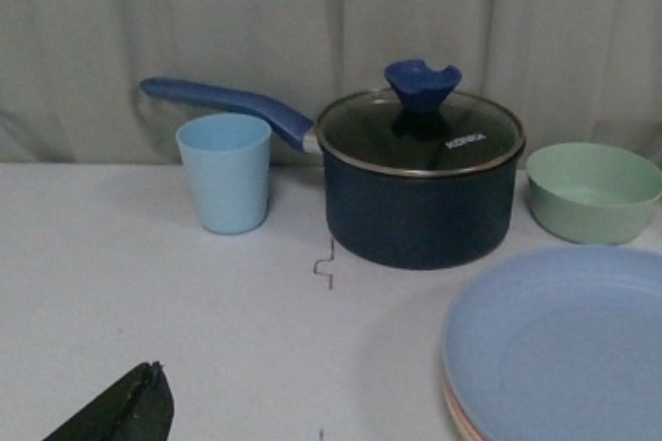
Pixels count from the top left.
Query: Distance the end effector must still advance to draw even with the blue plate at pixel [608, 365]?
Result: ~28 centimetres
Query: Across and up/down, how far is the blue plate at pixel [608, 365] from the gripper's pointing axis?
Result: 14 centimetres right / 24 centimetres down
